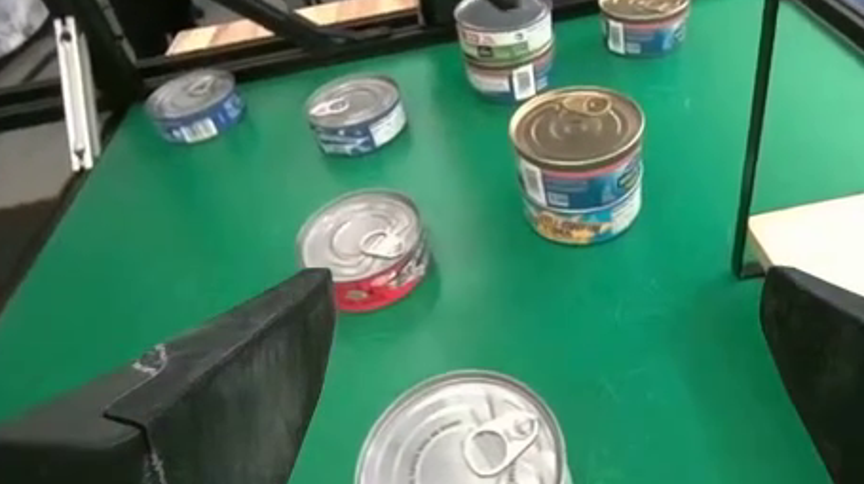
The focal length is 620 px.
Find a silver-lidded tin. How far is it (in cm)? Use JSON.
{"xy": [464, 464], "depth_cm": 24.8}
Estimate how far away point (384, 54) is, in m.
0.690
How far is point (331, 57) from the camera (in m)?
0.696
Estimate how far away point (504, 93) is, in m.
0.558
